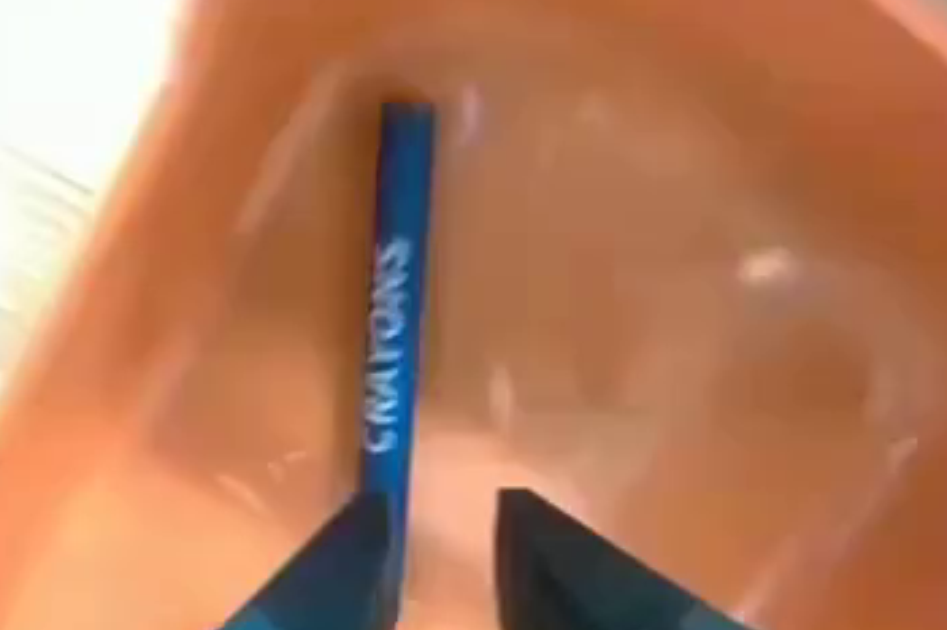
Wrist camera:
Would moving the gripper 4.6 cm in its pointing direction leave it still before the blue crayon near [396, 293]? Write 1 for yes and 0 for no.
0

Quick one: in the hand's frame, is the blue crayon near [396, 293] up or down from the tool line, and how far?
2.1 cm up.

